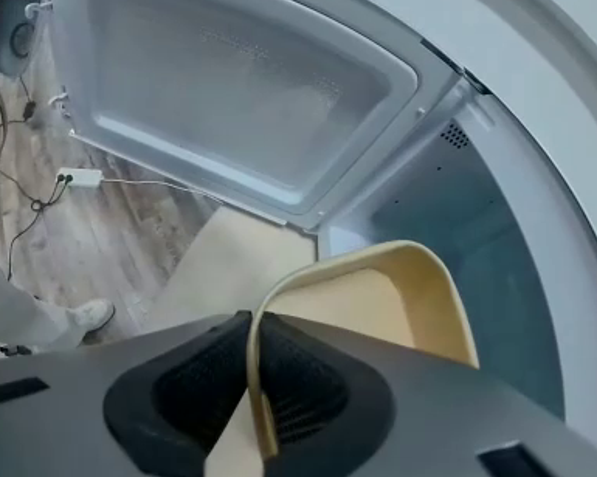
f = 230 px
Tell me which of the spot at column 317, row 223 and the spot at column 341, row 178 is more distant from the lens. That's the spot at column 317, row 223.
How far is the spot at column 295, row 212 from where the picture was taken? The spot at column 295, row 212 sits about 0.283 metres away.
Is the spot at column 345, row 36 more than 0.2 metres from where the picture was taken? No.
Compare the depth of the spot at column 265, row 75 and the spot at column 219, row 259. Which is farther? The farther one is the spot at column 219, row 259.
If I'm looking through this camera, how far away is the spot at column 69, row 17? Estimated at 0.083 metres.
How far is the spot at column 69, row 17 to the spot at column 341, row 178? Just about 0.300 metres.
